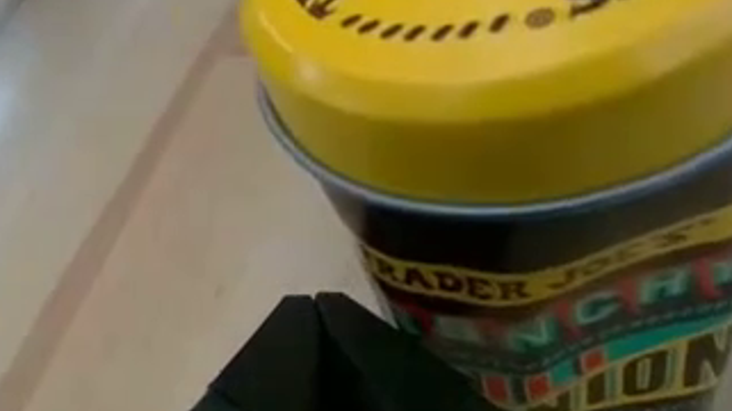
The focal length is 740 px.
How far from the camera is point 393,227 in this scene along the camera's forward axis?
76 millimetres

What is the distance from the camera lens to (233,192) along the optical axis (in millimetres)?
208

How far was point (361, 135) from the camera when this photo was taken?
0.069 metres

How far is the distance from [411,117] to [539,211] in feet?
0.048

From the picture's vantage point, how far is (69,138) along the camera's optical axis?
0.242 metres

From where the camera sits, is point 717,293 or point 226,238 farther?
point 226,238

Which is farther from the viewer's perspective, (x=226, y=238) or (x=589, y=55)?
(x=226, y=238)

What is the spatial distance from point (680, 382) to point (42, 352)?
0.157m

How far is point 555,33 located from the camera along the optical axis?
0.064 metres

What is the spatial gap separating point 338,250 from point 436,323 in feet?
0.325

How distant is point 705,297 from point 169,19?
0.742 feet

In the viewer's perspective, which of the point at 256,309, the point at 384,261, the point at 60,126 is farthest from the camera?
the point at 60,126

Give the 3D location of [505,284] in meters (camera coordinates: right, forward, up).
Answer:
(0.014, 0.079, -0.008)

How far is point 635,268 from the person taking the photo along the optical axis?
7.9 centimetres

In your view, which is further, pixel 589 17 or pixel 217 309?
pixel 217 309

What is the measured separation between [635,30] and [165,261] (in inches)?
6.26

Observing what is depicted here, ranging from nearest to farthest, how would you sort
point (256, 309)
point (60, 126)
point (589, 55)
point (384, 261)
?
point (589, 55), point (384, 261), point (256, 309), point (60, 126)

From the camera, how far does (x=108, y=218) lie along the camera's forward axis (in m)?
0.214

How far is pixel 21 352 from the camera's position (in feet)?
0.631

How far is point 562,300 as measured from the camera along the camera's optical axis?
0.081 metres

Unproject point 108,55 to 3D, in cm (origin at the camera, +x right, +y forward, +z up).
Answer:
(-9.7, 26.5, 5.6)

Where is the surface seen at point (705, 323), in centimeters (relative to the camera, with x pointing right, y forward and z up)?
(3.8, 9.2, -1.3)
